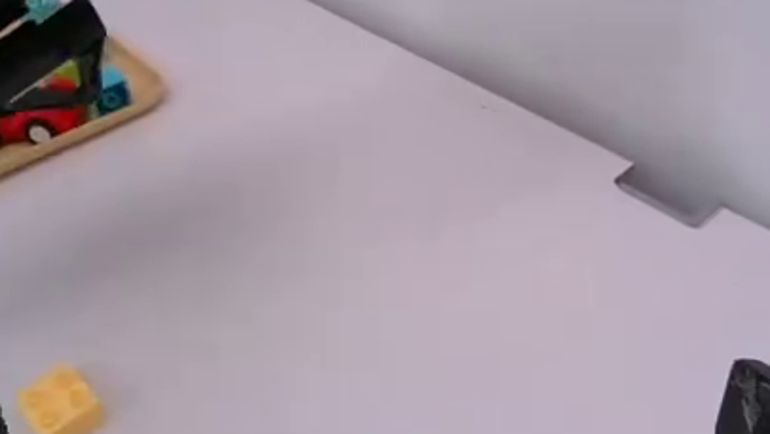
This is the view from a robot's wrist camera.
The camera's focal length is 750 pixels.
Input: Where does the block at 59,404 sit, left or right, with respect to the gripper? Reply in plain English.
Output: From the hand's current position, the block at 59,404 is to the left.
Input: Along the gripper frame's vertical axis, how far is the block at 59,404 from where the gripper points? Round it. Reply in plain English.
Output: The up/down move of the end effector in its own frame that lines it up with the block at 59,404 is 22 cm down.
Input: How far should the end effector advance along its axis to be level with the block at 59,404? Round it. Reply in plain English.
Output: To be level with the block at 59,404, the gripper must still advance 21 cm.
